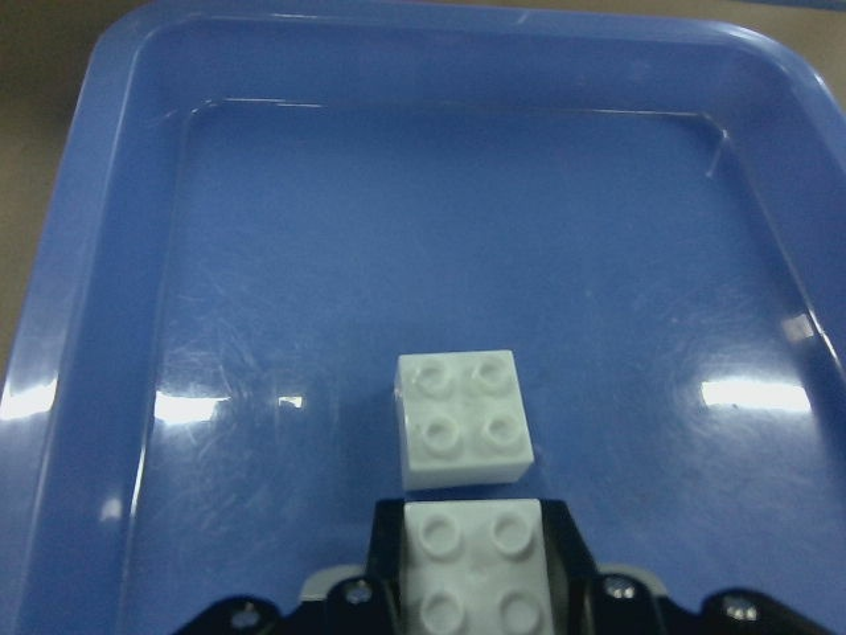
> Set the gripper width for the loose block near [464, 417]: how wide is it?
Approximately 3.3 centimetres
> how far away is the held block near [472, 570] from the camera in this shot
Approximately 14.3 centimetres
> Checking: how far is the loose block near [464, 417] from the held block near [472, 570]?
Approximately 3.7 centimetres
